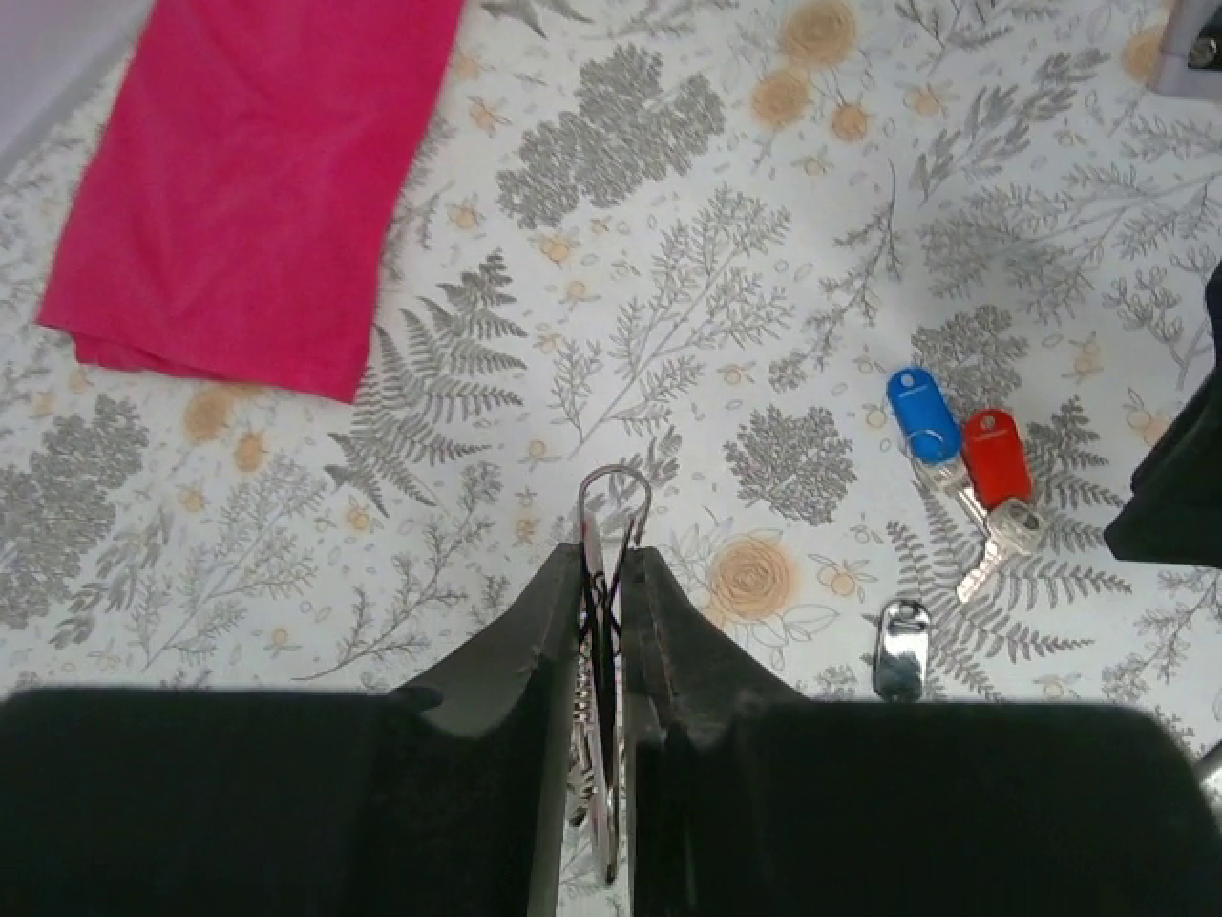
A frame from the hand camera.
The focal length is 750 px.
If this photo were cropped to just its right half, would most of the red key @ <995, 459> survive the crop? yes
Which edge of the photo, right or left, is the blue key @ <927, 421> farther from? left
